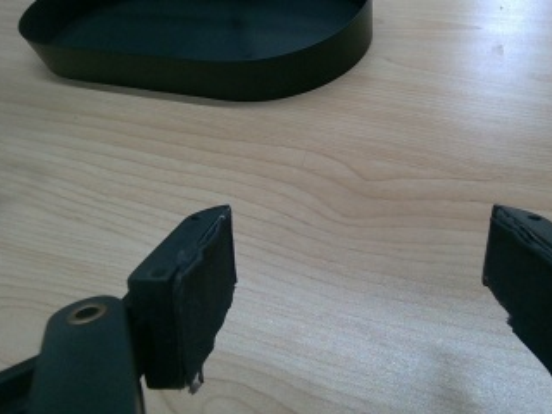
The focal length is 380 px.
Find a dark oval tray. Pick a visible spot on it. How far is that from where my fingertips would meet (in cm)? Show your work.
Where the fingertips would meet: pixel (356, 228), depth: about 11.2 cm
Dark oval tray: pixel (221, 49), depth: about 28.9 cm
Forward = object depth - fingertip depth = 28.9 - 11.2 = 17.7 cm
Right of the fingertips: about -9.0 cm
Down from the fingertips: about -12.8 cm
Total distance = sqrt(forward^2 + right^2 + down^2) = sqrt(17.7^2 + (-9.0)^2 + (-12.8)^2) = 23.6 cm
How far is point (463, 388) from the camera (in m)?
0.131
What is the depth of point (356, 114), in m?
0.226
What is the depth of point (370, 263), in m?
0.165
